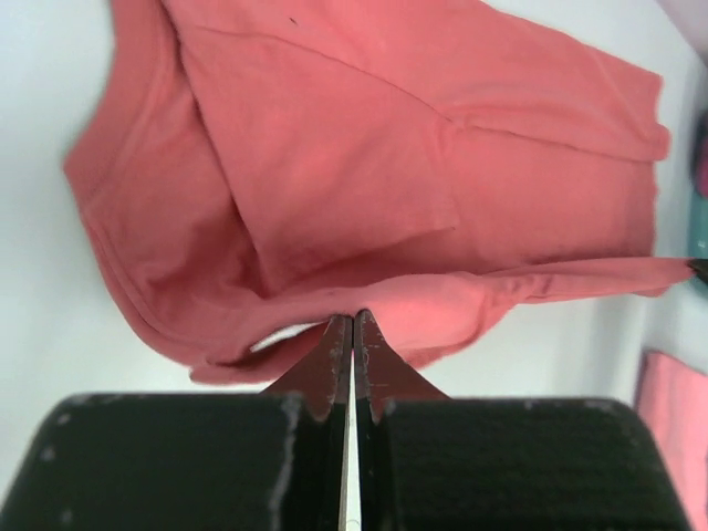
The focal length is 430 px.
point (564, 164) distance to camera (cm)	47.5
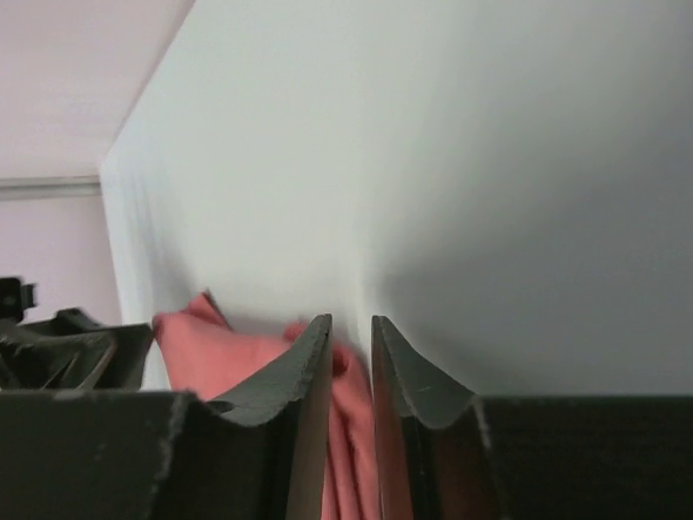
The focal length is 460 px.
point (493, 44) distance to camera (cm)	11.8
